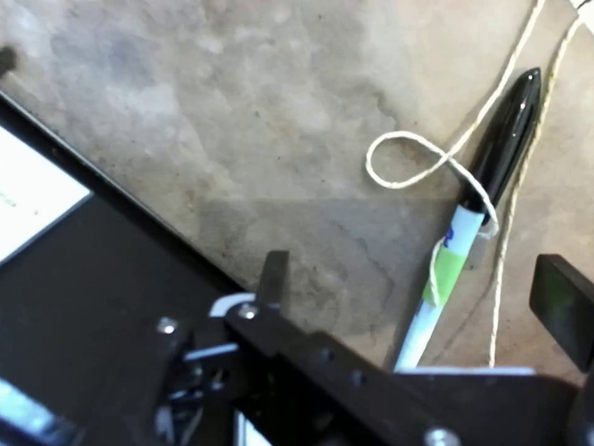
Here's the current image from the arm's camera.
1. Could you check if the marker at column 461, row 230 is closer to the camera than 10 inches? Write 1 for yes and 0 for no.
1
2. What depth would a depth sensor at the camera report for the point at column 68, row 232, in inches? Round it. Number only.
6
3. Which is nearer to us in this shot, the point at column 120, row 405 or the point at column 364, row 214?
point at column 120, row 405
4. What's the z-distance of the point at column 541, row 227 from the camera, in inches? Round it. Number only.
7
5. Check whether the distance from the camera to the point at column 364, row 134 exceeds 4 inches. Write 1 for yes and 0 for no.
1
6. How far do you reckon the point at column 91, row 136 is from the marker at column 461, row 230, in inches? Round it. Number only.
6
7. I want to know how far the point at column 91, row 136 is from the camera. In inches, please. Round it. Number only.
7
